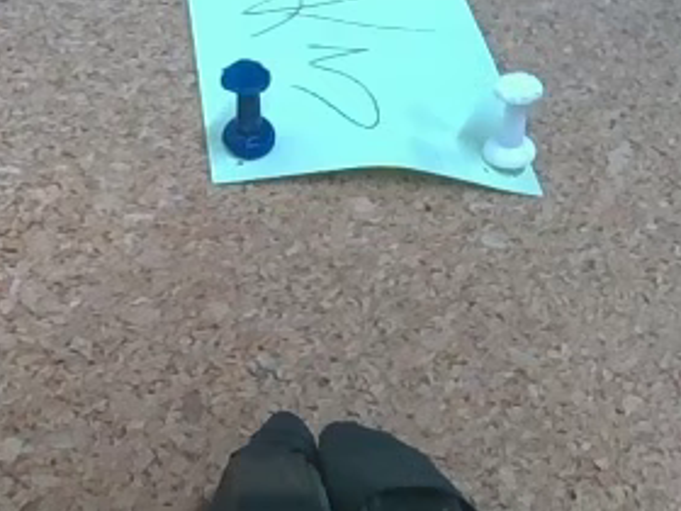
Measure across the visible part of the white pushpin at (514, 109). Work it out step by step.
True size ≈ 1.5 cm
Edges: (505, 172), (520, 70)
Apparent size = √((520 - 505)² + (172 - 70)²) = 103 px
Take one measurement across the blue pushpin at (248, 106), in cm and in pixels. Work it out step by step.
True size ≈ 1.4 cm
Edges: (248, 59), (248, 159)
Apparent size = 159 - 59 = 100 px
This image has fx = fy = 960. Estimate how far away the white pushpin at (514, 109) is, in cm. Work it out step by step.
Depth = focal length · true size / apparent size = 960 · 1.5 / 103 = 14.0 cm
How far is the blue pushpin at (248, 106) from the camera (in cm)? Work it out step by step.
Depth = focal length · true size / apparent size = 960 · 1.4 / 100 = 13.4 cm
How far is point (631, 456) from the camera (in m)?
0.114
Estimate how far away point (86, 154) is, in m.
0.133
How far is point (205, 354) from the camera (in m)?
0.115
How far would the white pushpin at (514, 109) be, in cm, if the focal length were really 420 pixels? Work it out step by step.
Depth = focal length · true size / apparent size = 420 · 1.5 / 103 = 6.1 cm
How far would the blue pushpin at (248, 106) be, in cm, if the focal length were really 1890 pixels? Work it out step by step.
Depth = focal length · true size / apparent size = 1890 · 1.4 / 100 = 26.5 cm
